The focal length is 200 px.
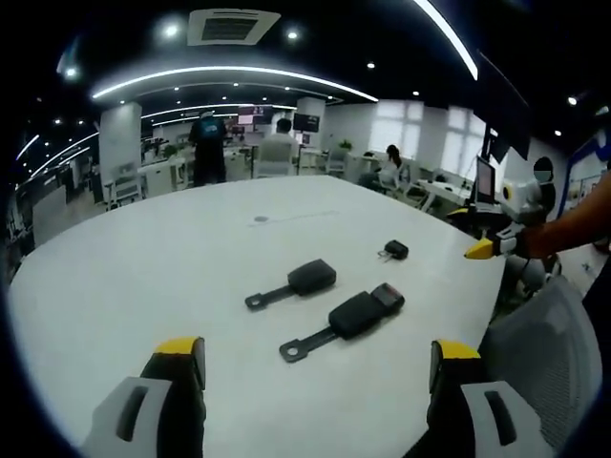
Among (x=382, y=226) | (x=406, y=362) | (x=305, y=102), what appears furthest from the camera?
(x=305, y=102)

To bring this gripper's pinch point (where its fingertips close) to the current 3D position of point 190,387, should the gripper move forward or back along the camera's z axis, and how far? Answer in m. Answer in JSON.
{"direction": "back", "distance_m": 0.060}

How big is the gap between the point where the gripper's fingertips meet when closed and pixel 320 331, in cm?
16.2

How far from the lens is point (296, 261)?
1.365ft

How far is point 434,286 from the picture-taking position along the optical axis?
372mm

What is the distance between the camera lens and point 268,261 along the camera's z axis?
40.7 cm

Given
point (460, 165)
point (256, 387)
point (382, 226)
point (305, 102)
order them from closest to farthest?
point (256, 387) < point (382, 226) < point (460, 165) < point (305, 102)

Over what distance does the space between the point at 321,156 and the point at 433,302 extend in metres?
4.200

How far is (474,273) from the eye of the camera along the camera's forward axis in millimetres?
427

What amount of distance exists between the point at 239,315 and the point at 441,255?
21.04 inches

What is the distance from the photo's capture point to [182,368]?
62 mm

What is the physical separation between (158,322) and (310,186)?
3.124ft

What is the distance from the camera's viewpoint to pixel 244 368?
0.203m

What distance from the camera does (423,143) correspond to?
148.98 inches

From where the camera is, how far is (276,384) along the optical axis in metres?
0.191

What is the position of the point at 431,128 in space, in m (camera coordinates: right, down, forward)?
(2.717, -2.725, 3.508)

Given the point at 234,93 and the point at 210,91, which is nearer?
the point at 210,91

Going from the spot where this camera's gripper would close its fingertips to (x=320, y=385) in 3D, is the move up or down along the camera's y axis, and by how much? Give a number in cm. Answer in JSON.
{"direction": "down", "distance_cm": 10.3}

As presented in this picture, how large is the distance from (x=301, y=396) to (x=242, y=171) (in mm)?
3367

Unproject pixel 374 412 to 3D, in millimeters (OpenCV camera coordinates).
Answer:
(68, 186, 162)

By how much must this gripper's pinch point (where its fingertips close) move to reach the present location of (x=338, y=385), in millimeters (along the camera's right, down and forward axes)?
(25, 105, 80)

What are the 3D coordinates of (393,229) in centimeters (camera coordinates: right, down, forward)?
(25.9, -5.5, 62.3)

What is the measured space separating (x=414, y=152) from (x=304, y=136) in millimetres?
2739

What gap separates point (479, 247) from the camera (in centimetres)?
23.1

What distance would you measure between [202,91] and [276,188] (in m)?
5.106

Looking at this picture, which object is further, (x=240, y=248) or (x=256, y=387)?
(x=240, y=248)

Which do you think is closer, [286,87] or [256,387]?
[256,387]
